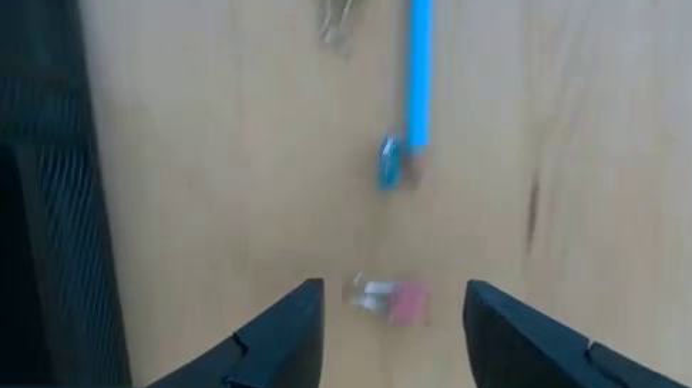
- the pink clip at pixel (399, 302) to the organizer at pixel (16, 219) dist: 11.7 centimetres.
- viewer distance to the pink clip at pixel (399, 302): 15.8 centimetres.
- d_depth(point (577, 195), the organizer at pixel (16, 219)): 3.6 centimetres.
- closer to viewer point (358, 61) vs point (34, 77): Point (34, 77).
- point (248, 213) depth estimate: 15.8 centimetres.
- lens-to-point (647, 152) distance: 16.0 centimetres.
